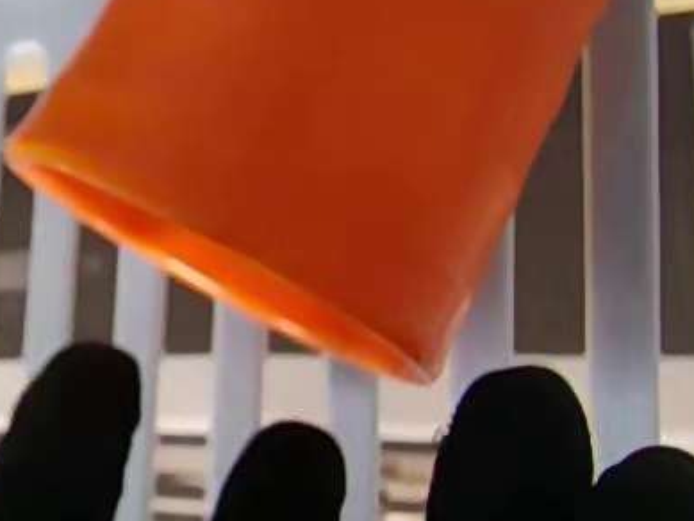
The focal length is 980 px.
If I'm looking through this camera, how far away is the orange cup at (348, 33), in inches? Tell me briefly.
The range from the camera to the orange cup at (348, 33) is 4.9 in.

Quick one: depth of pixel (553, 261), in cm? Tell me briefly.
The distance between the lens and pixel (553, 261) is 17.3 cm.

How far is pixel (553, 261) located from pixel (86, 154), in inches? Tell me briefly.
The segment joining pixel (553, 261) and pixel (86, 154) has a length of 3.3 in.

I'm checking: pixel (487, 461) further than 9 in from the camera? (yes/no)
No.

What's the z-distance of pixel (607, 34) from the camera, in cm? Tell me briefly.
From the viewpoint of this photo, pixel (607, 34) is 17.5 cm away.

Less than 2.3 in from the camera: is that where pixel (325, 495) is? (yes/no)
No.

